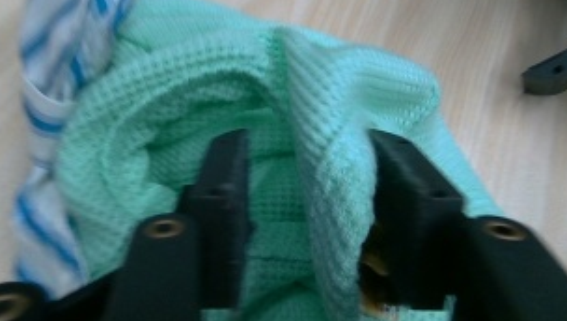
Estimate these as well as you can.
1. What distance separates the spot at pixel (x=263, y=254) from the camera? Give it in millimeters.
95 millimeters.
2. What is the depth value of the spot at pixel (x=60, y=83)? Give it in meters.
0.100 meters.
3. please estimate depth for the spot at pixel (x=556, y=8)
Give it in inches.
8.3 inches.
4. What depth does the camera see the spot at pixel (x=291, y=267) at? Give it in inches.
3.7 inches.
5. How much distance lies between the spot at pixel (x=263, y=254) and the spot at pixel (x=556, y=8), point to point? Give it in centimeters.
21.3 centimeters.
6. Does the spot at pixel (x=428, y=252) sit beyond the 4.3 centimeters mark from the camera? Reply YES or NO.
YES.
